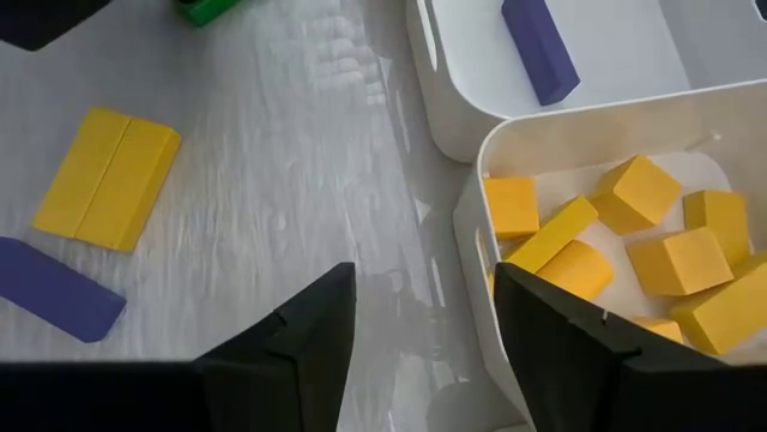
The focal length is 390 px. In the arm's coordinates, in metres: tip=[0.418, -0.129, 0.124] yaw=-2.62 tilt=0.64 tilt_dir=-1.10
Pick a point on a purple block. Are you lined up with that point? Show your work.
Purple block: at (54, 288)
Spot straight below the gripper: (391, 304)
Gap right in the picture ≈ -0.183 m
Gap up in the picture ≈ 0.006 m
Picture right, in the arm's axes = (cos(yaw), sin(yaw)) = (cos(-2.62), sin(-2.62)) = (-0.867, -0.498)
Picture up, in the arm's axes = (-sin(yaw), cos(yaw)) = (0.498, -0.867)
Move = gap right · picture right + gap up · picture up = -0.183 · (-0.867, -0.498) + 0.006 · (0.498, -0.867) = (0.162, 0.086) m
Target = tip + move = (0.418, -0.129) + (0.162, 0.086) = (0.580, -0.043) m
Length of the move = √(0.162² + 0.086²) = 0.183 m
Lined up (within 0.02 m)? 0.183 ≥ 0.02, so no
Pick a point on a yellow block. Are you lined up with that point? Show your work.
Yellow block: at (108, 178)
Spot straight below the gripper: (391, 304)
Gap right in the picture ≈ -0.162 m
Gap up in the picture ≈ 0.068 m
Picture right, in the arm's axes = (cos(yaw), sin(yaw)) = (cos(-2.62), sin(-2.62)) = (-0.867, -0.498)
Picture up, in the arm's axes = (-sin(yaw), cos(yaw)) = (0.498, -0.867)
Move = gap right · picture right + gap up · picture up = -0.162 · (-0.867, -0.498) + 0.068 · (0.498, -0.867) = (0.174, 0.022) m
Target = tip + move = (0.418, -0.129) + (0.174, 0.022) = (0.592, -0.107) m
Length of the move = √(0.174² + 0.022²) = 0.175 m
Lined up (within 0.02 m)? 0.175 ≥ 0.02, so no
